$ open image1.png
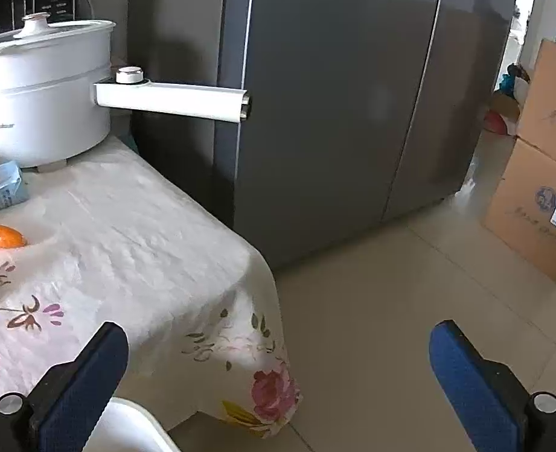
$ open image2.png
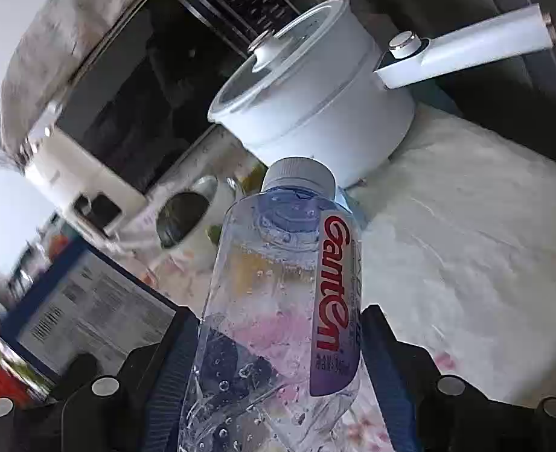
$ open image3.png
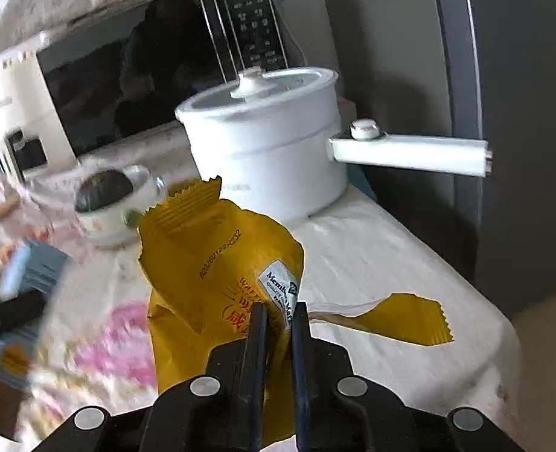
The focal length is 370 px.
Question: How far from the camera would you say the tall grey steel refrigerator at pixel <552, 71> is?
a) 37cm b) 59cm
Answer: a

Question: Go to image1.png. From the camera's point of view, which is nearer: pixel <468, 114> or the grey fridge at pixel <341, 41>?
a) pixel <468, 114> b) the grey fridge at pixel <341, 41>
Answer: b

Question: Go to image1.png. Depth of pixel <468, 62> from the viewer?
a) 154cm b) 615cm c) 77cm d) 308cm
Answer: c

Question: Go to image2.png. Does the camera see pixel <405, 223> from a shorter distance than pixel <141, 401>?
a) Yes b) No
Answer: b

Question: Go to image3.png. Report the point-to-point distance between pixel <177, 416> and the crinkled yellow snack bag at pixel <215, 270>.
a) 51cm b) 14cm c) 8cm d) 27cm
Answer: c

